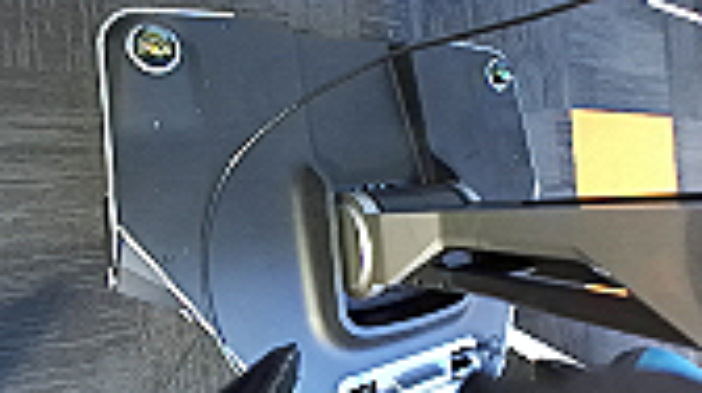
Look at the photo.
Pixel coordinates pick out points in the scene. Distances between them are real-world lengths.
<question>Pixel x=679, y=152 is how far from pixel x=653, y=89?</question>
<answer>0.29 m</answer>
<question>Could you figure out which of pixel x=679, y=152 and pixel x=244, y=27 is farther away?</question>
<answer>pixel x=679, y=152</answer>
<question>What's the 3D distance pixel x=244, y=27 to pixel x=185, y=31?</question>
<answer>0.07 m</answer>
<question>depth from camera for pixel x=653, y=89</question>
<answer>1.41 m</answer>
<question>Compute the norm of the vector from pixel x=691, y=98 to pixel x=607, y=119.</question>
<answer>0.61 m</answer>
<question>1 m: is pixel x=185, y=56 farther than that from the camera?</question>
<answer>no</answer>
